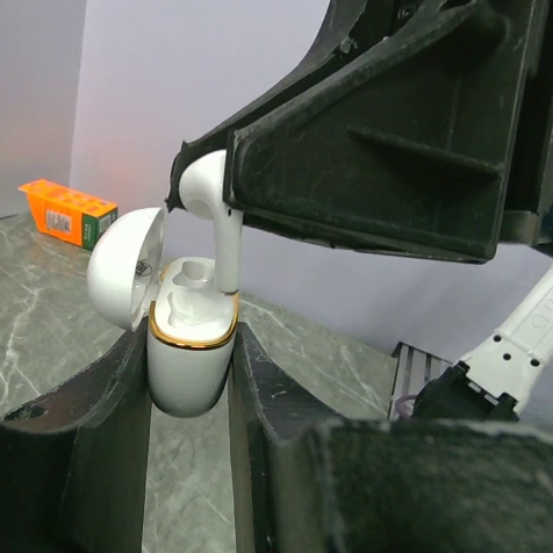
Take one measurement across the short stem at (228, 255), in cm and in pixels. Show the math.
True size ≈ 1.9 cm
Opposite edges: (228, 210), (228, 293)
Size in pixels = 293 − 210 = 83 px
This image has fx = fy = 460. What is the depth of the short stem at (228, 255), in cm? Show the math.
Depth = focal length × true size ÷ size in pixels = 460 × 1.9 ÷ 83 = 10.5 cm
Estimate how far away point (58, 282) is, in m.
0.689
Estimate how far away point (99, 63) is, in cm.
82.1
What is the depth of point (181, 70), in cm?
75.7
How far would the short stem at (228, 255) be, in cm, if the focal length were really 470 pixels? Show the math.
Depth = focal length × true size ÷ size in pixels = 470 × 1.9 ÷ 83 = 10.8 cm
